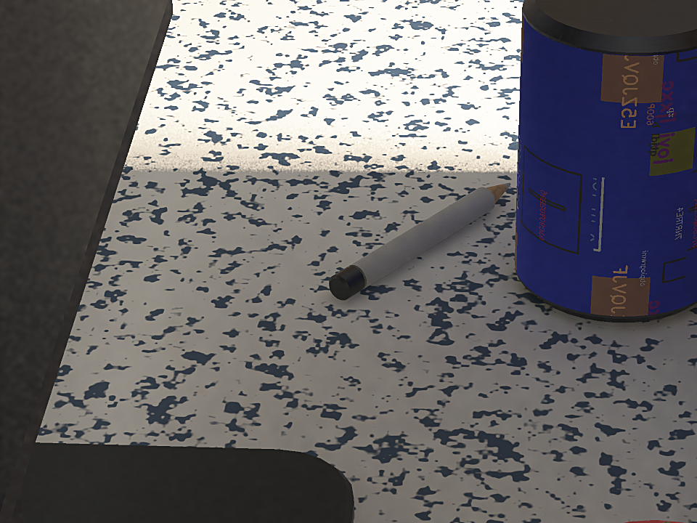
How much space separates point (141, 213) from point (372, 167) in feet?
0.319

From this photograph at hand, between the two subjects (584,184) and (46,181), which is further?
(584,184)

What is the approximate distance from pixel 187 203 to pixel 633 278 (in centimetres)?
19.0

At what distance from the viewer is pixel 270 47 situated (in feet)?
3.431

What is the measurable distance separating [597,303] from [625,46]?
0.098 m

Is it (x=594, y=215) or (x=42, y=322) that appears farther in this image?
(x=594, y=215)

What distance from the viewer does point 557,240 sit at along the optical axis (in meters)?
0.825

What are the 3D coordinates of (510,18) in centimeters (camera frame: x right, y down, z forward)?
(7.4, -11.0, 107.2)

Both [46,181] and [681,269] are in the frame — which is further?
[681,269]

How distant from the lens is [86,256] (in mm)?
710

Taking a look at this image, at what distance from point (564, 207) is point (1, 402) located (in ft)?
0.939

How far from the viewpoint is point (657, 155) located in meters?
0.799

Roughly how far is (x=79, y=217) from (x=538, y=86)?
189 millimetres

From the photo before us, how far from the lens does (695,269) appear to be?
0.831m

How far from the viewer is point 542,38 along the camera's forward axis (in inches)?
31.34

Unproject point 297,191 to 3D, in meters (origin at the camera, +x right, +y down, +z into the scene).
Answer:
(-0.020, -0.027, 0.925)

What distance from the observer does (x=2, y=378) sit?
23.13 inches

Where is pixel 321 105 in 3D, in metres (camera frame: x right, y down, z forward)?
(-0.011, -0.066, 0.993)

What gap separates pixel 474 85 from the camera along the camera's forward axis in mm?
1010

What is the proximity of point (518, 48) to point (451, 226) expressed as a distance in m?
0.180

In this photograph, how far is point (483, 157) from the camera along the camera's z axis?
0.949 meters
